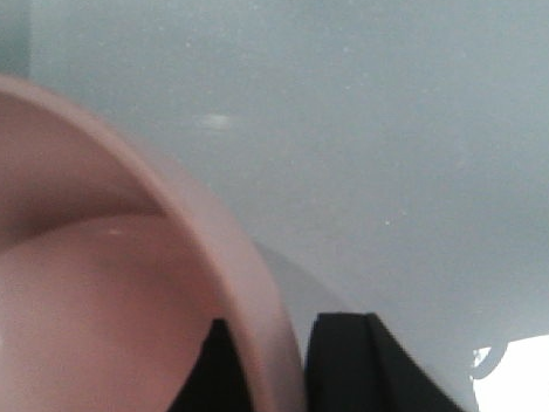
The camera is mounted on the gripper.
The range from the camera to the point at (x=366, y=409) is 0.08 m.
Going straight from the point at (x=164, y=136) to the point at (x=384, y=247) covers 0.07 m.
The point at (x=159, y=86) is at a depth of 0.17 m.
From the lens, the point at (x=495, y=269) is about 0.15 m away.
